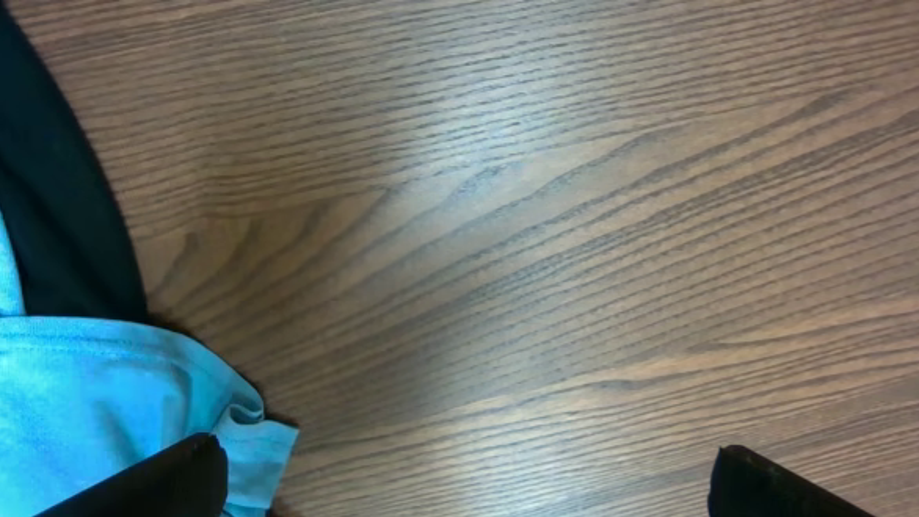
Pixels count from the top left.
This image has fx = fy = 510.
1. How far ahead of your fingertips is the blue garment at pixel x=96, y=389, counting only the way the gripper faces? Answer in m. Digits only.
0.105
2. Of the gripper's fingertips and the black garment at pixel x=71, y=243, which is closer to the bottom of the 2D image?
the gripper's fingertips
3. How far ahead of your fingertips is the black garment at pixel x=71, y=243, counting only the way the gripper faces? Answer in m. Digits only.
0.133
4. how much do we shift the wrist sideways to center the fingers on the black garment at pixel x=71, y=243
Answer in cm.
left: 17.4
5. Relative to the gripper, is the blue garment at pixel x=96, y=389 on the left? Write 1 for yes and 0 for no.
1
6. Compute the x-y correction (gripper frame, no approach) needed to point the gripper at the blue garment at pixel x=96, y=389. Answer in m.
left: 0.162 and down: 0.065
